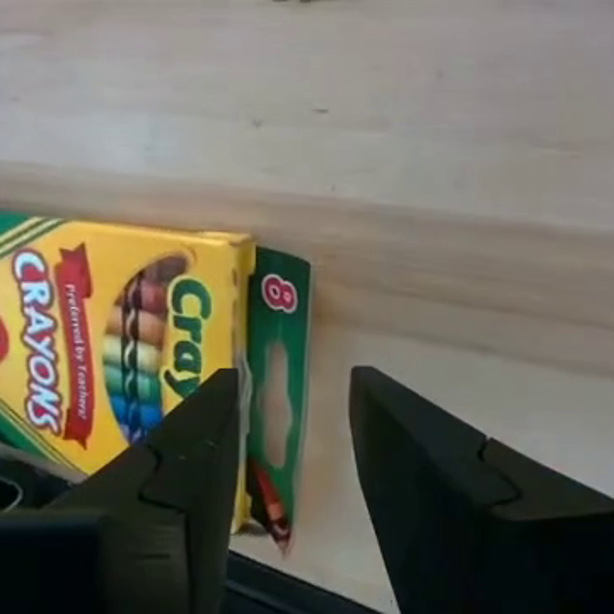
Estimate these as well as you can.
- tip-to-yellow-green crayon box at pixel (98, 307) offset: Left by 48 mm, up by 8 mm, forward by 29 mm.
